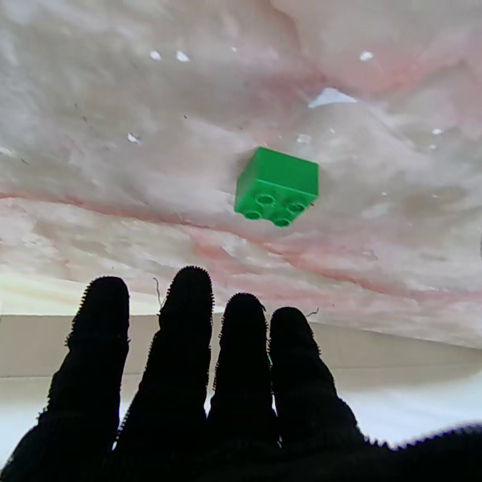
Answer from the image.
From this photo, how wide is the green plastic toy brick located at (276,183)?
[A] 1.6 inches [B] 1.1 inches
[A]
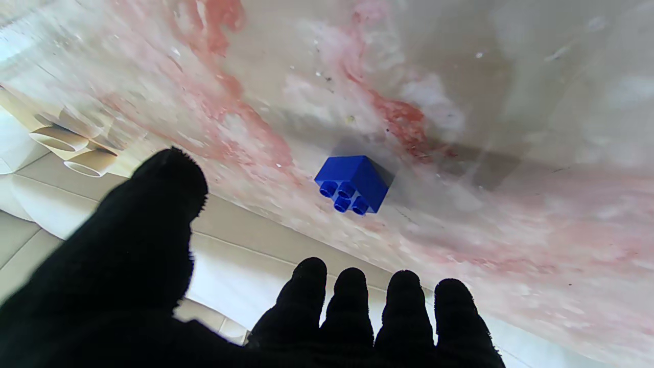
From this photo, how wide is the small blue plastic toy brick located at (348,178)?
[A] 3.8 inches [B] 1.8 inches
[B]
